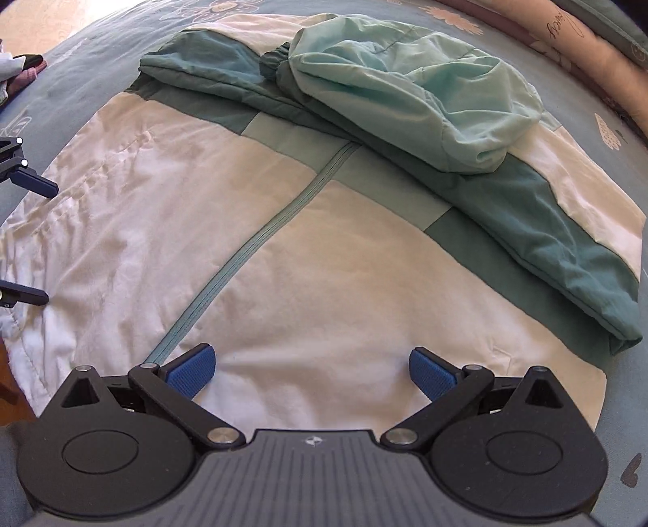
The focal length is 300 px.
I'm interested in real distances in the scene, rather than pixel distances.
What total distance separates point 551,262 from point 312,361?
0.539 feet

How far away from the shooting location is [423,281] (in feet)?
0.542

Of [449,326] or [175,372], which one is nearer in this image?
[175,372]

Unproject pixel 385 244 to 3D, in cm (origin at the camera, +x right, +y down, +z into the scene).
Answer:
(4.3, -2.1, 17.4)

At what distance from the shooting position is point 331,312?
156mm

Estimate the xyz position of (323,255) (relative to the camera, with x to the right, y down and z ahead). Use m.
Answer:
(0.006, -0.014, 0.169)

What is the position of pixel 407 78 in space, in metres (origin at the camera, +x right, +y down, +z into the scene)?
(0.071, -0.151, 0.182)

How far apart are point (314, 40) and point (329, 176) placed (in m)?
0.136

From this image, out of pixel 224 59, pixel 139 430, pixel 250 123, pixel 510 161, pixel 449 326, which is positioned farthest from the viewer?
pixel 224 59

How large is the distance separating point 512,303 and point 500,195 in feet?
0.242

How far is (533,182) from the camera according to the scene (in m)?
0.172

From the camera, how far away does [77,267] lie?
0.167 metres

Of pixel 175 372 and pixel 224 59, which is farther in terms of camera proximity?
pixel 224 59

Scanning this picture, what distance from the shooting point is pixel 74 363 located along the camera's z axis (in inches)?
5.57

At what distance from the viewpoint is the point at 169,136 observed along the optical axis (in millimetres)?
212

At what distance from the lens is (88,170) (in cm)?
20.2

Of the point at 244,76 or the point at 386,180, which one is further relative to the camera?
the point at 244,76

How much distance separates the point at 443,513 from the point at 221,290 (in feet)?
0.478

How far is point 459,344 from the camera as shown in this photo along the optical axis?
15.1 cm

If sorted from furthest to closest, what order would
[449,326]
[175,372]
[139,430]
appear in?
[449,326]
[175,372]
[139,430]

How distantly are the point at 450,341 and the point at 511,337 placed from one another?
0.044m

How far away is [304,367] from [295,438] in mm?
91

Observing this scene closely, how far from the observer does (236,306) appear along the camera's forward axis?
0.508 feet
